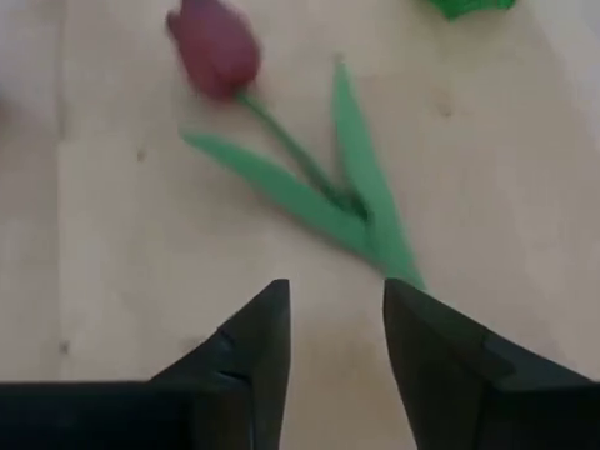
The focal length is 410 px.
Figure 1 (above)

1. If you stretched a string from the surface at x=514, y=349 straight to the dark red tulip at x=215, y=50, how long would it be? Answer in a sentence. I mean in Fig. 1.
I get 5.9 in.
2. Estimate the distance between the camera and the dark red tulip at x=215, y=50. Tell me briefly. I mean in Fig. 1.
About 6.4 in from the camera.
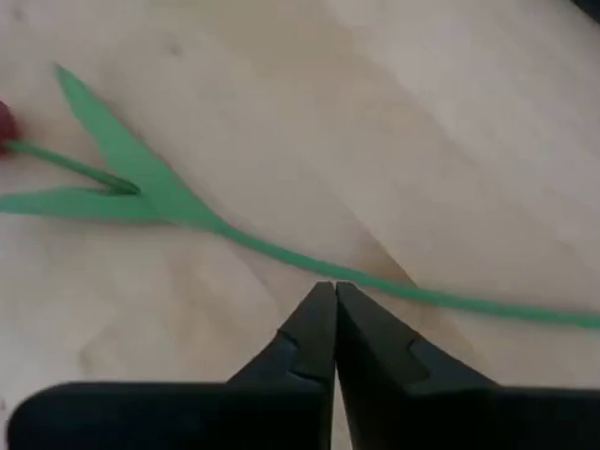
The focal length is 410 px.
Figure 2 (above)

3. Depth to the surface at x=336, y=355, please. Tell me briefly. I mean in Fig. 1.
Somewhere near 5.9 in.
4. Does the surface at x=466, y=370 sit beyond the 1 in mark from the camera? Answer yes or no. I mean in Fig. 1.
Yes.
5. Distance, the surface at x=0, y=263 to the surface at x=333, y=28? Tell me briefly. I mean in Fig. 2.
Around 7.6 in.
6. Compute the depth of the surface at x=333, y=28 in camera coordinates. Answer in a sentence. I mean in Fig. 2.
It's about 6.6 in away.
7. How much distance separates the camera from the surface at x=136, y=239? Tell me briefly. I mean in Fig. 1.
Looks like 6.5 in.
